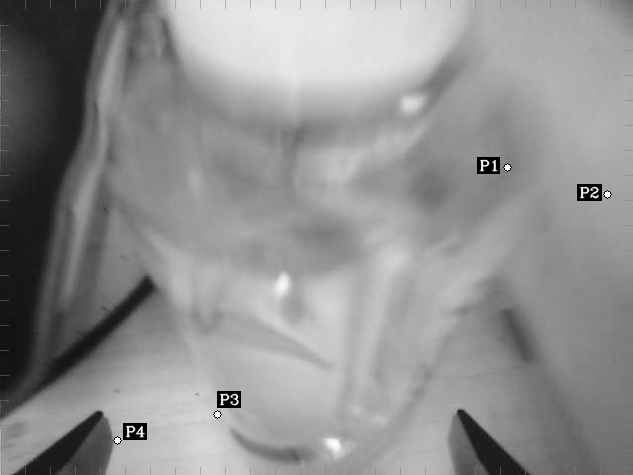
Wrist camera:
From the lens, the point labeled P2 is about 14.6 cm away.
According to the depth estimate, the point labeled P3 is 18.1 cm from the camera.
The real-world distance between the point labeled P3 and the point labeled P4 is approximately 3.8 cm.
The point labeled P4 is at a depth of 17.4 cm.
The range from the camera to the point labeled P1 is 20.3 cm.
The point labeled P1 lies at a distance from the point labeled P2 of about 6.0 cm.
